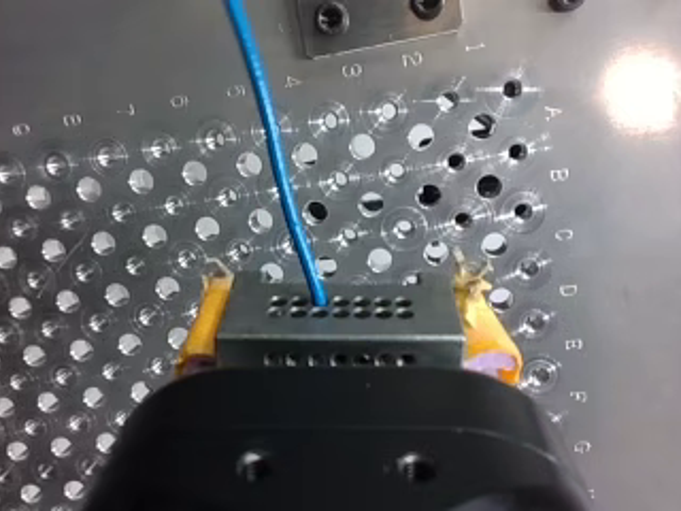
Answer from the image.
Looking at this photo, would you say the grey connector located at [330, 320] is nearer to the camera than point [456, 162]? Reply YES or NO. YES
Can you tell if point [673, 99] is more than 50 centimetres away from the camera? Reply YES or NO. NO
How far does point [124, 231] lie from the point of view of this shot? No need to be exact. 24 centimetres or so.
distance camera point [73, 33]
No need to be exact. The depth is 22 centimetres.
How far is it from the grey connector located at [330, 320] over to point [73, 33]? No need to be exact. Around 16 centimetres.
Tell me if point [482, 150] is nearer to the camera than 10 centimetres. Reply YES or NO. NO
